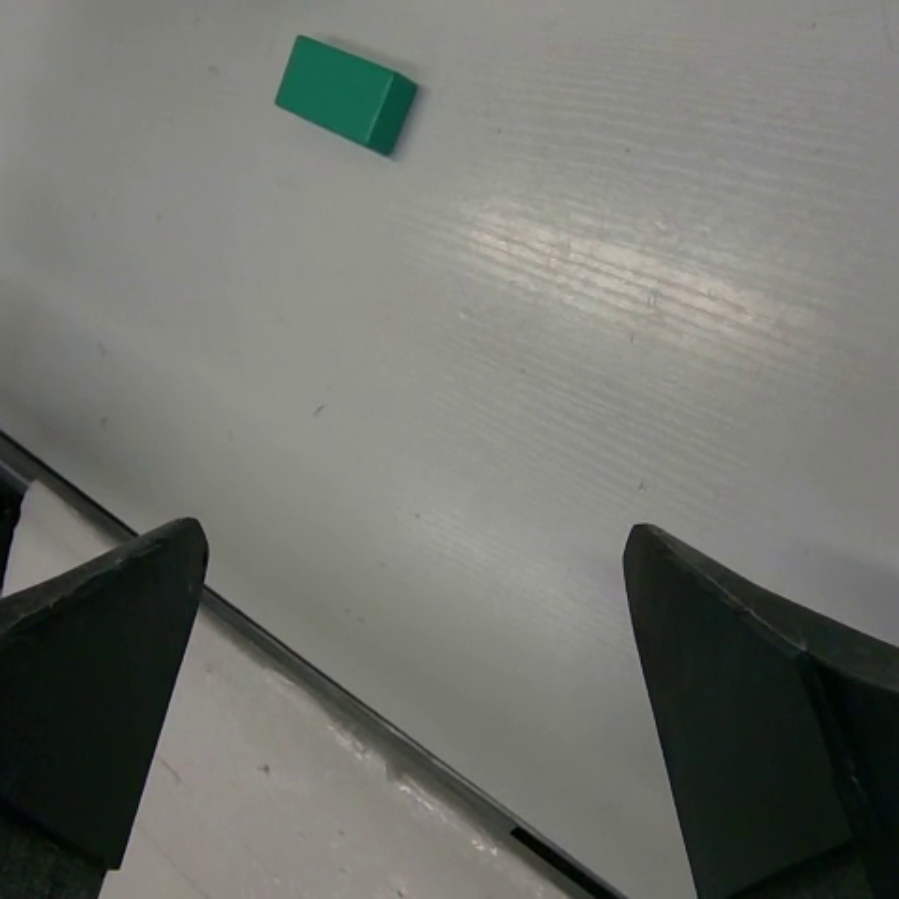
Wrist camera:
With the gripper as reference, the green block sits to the left.
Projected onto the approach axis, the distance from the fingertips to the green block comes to 21 cm.
